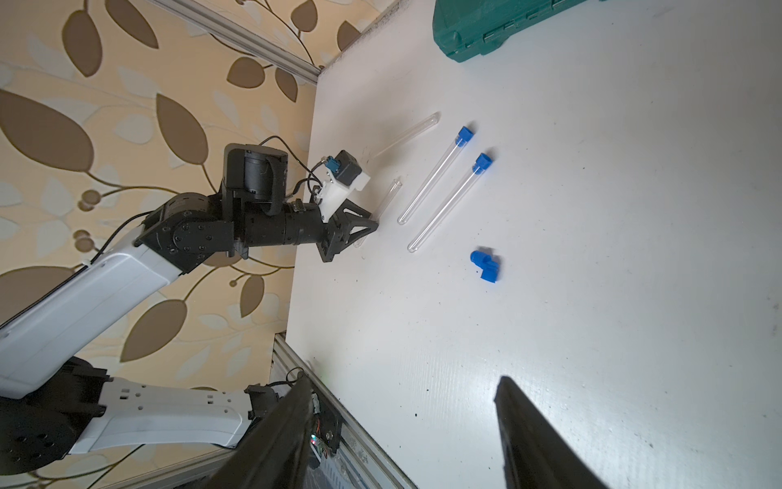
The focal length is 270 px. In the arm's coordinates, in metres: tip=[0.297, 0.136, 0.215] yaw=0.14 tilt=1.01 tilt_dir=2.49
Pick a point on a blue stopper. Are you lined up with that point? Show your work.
Blue stopper: at (465, 135)
Spot straight below the gripper: (584, 338)
Error right in the picture ≈ -0.100 m
Error up in the picture ≈ 0.215 m
Picture right, in the arm's axes = (cos(yaw), sin(yaw)) = (cos(0.14), sin(0.14)) = (0.990, 0.140)
Picture up, in the arm's axes = (-sin(yaw), cos(yaw)) = (-0.140, 0.990)
Move = error right × picture right + error up × picture up = -0.100 × (0.990, 0.140) + 0.215 × (-0.140, 0.990) = (-0.129, 0.199) m
Target = tip + move = (0.297, 0.136) + (-0.129, 0.199) = (0.168, 0.335) m
Length of the move = √((-0.129)² + 0.199²) = 0.237 m
Lined up (within 0.02 m)? 0.237 ≥ 0.02, so no
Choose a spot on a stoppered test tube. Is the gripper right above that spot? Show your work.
Stoppered test tube: at (484, 161)
Spot straight below the gripper: (584, 338)
Error right in the picture ≈ -0.076 m
Error up in the picture ≈ 0.172 m
Picture right, in the arm's axes = (cos(yaw), sin(yaw)) = (cos(0.14), sin(0.14)) = (0.990, 0.140)
Picture up, in the arm's axes = (-sin(yaw), cos(yaw)) = (-0.140, 0.990)
Move = error right × picture right + error up × picture up = -0.076 × (0.990, 0.140) + 0.172 × (-0.140, 0.990) = (-0.099, 0.160) m
Target = tip + move = (0.297, 0.136) + (-0.099, 0.160) = (0.198, 0.296) m
Length of the move = √((-0.099)² + 0.160²) = 0.188 m
Lined up (within 0.02 m)? 0.188 ≥ 0.02, so no
